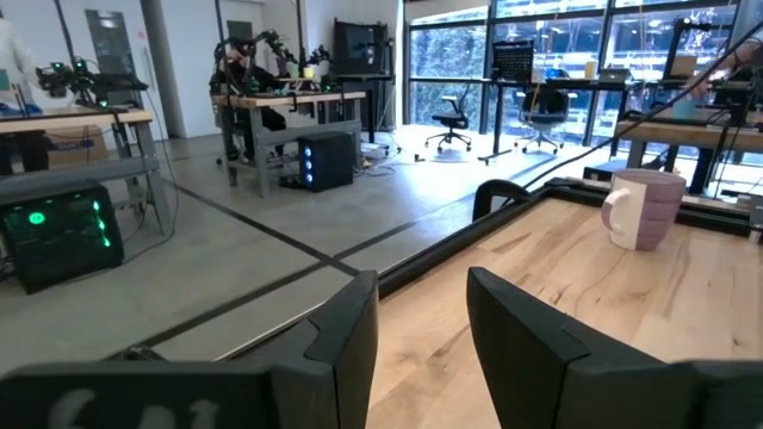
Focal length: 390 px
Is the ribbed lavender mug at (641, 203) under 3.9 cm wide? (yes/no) No.
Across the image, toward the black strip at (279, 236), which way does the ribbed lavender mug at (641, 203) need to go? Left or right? Left.
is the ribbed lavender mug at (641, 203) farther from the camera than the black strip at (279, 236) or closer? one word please Closer.
